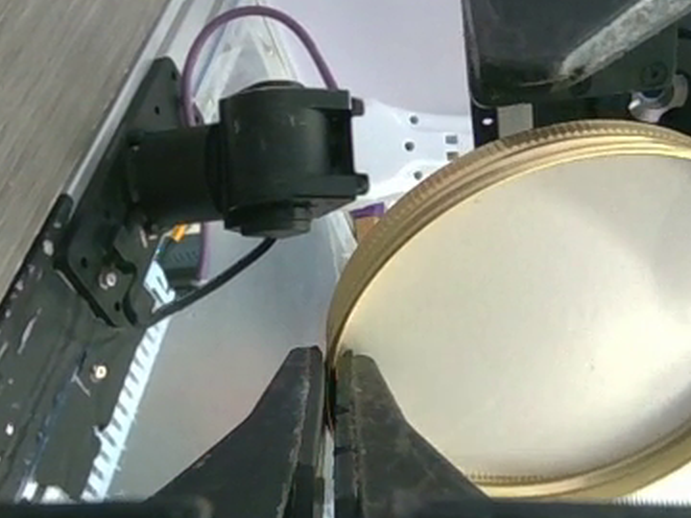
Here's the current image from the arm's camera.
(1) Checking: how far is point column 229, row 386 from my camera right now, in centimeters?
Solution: It's roughly 65.6 centimetres from the lens.
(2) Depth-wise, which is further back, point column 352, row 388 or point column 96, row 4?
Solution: Point column 96, row 4 is farther.
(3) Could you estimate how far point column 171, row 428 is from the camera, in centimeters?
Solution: That's 56.5 centimetres.
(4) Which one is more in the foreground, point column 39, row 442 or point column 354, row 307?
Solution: Point column 354, row 307.
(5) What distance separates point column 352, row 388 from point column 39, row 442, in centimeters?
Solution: About 36.9 centimetres.
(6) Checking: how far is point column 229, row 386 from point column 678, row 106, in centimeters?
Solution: I'd say 49.6 centimetres.
